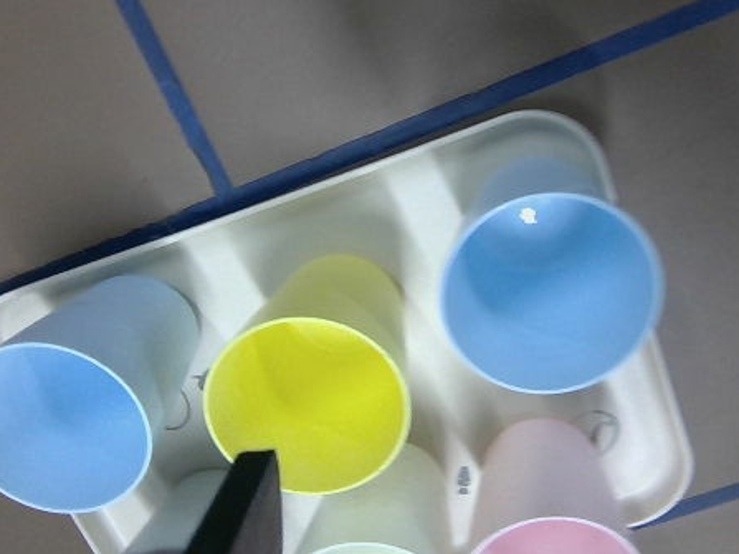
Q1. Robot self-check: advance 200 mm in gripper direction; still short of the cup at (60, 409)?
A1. no

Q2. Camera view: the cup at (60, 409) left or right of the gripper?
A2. Hmm, left.

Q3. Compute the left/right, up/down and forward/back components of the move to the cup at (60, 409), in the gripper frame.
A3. You'd move 164 mm to the left, 43 mm down and 131 mm forward.

